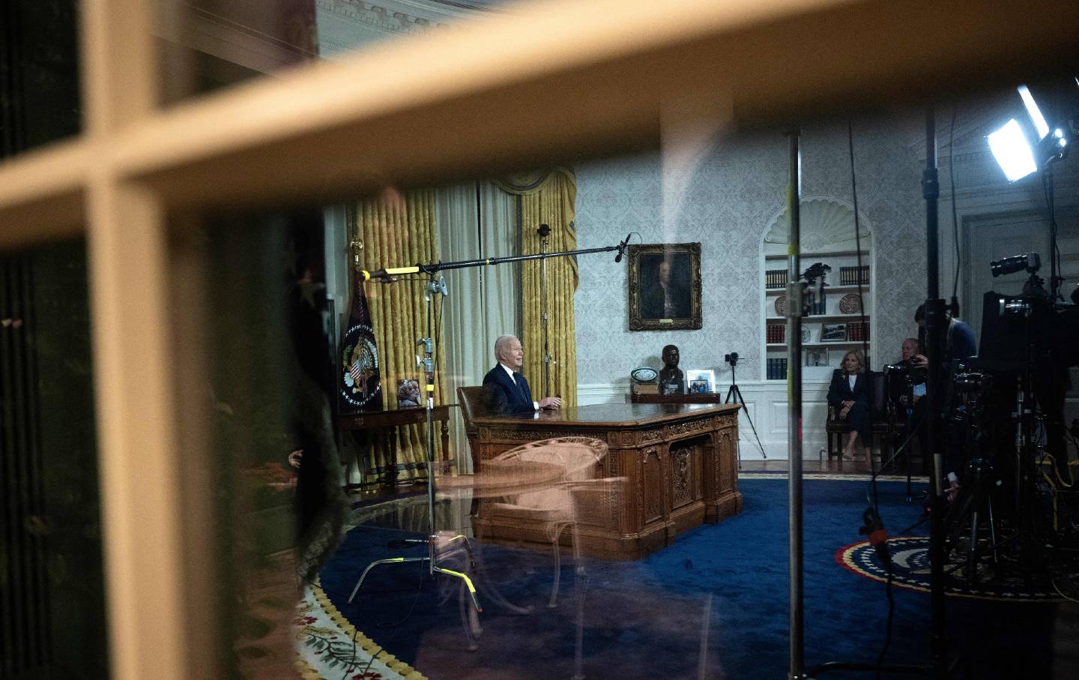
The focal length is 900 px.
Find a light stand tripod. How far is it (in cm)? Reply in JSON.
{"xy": [429, 398], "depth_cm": 483.9}
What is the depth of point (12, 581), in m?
2.133
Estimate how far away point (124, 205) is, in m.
1.635
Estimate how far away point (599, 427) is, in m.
6.307
